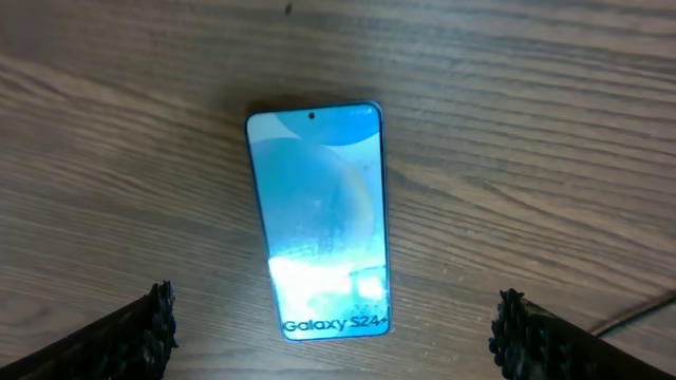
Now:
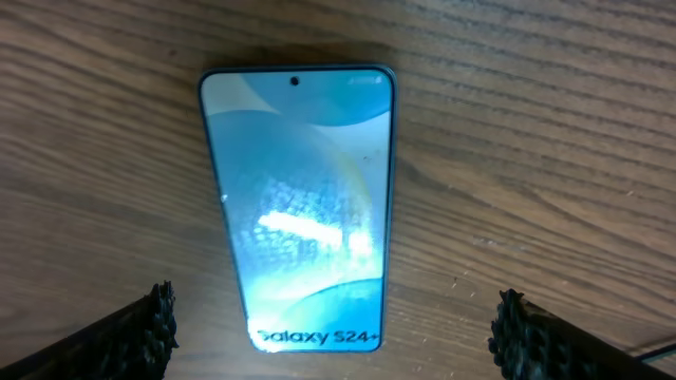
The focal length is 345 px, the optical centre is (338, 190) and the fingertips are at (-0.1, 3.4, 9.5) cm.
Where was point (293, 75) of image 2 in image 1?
[310, 112]
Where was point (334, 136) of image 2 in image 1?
[341, 153]
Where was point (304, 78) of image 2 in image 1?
[318, 113]
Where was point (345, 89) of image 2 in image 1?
[347, 119]
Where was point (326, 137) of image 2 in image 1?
[335, 154]
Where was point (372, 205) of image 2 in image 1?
[372, 205]
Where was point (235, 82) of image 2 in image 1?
[270, 119]
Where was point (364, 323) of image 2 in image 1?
[375, 309]
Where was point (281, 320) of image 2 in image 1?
[306, 310]
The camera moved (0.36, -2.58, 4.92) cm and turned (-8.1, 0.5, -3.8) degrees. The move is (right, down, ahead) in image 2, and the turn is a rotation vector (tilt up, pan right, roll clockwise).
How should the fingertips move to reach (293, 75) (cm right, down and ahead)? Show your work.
Match in image 1: (310, 112)
Lens distortion: small
Corrected for the turn = (310, 112) rotated by (8.1, -0.5, 3.8) degrees = (313, 57)
Shift in x = 313 - 293 = 20 px
Pixels from centre = 313 - 338 = -25 px
Depth = (focal length * move right - pixels from centre * move ahead) / shift = (345 * 0.36 - (-25) * 4.92) / 20 = (124.2 - (-123)) / 20 = 247.2 / 20 = 12.4 cm
Right of the camera = (x - centre x) * depth / focal length = (293 - 338) * 12.4 / 345 = -1.6 cm
Down from the camera = (y - centre y) * depth / focal length = (75 - 190) * 12.4 / 345 = -4.1 cm
Offset = (right, down, depth) - fingertips = (-1.6, -4.1, 12.4) - (-0.1, 3.4, 9.5) = (-1.5, -7.5, 2.9) cm
Is that point where the fingertips would close? no
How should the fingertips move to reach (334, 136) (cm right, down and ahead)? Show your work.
Match in image 1: (341, 153)
Lens distortion: small
Corrected for the turn = (341, 153) rotated by (8.1, -0.5, 3.8) degrees = (342, 103)
Shift in y = 103 - 136 = -33 px
Pixels from centre = 103 - 190 = -87 px
Depth = (focal length * move down - pixels from centre * move ahead) / shift = (345 * (-2.58) - (-87) * 4.92) / (-33) = (-890.1 - (-428.04)) / (-33) = -462.06 / (-33) = 14.0 cm
Right of the camera = (x - centre x) * depth / focal length = (334 - 338) * 14.0 / 345 = -0.2 cm
Down from the camera = (y - centre y) * depth / focal length = (136 - 190) * 14.0 / 345 = -2.2 cm
Offset = (right, down, depth) - fingertips = (-0.2, -2.2, 14.0) - (-0.1, 3.4, 9.5) = (-0.1, -5.6, 4.5) cm
Is that point where the fingertips would close? no
